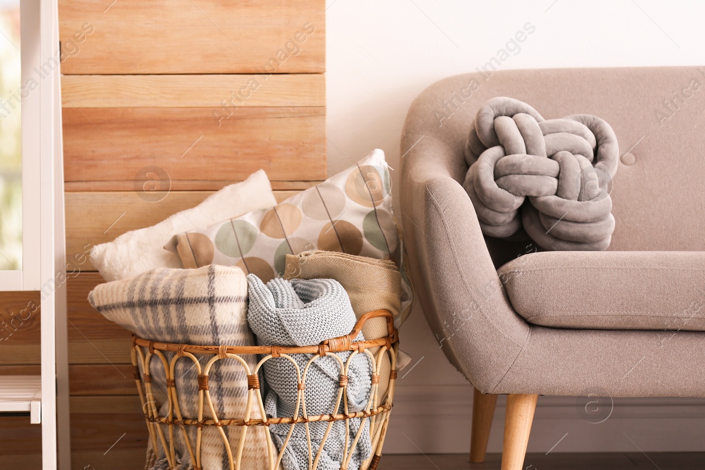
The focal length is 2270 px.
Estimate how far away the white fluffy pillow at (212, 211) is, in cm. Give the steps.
Edge pixels: (100, 273), (273, 194)
Real size ≈ 35.7 cm
Size in the image = √((273 − 100)² + (273 − 194)²) = 190 px
Distance = focal length × real size / size in the image = 2270 × 35.7 / 190 = 426.5 cm
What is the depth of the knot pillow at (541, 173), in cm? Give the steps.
Edge pixels: (465, 159), (619, 159)
Real size ≈ 28.3 cm
Size in the image = 619 − 465 = 154 px
Distance = focal length × real size / size in the image = 2270 × 28.3 / 154 = 417.1 cm
